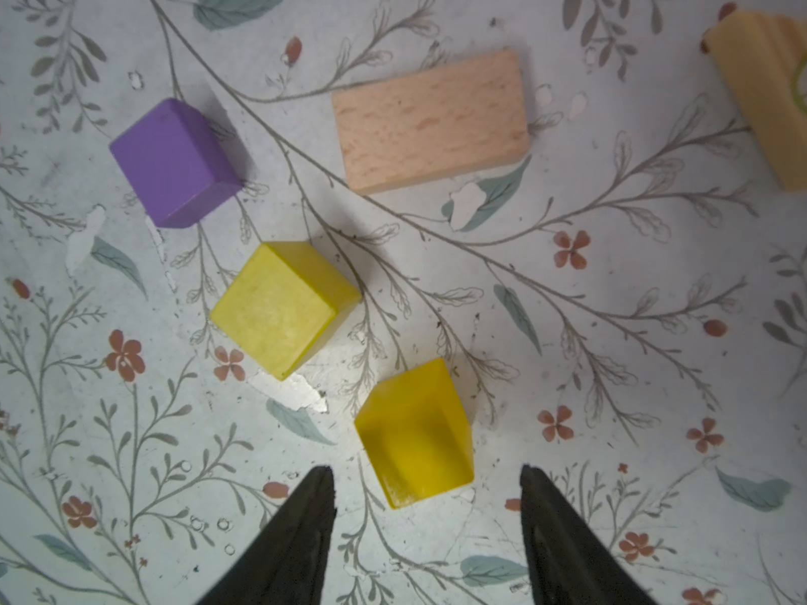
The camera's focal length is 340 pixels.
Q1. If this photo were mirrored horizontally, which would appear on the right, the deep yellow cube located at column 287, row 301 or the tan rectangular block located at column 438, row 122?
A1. The deep yellow cube

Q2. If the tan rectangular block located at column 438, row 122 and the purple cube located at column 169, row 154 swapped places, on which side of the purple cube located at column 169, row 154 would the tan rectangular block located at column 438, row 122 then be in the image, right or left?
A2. Left

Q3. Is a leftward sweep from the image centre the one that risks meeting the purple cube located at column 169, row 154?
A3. Yes

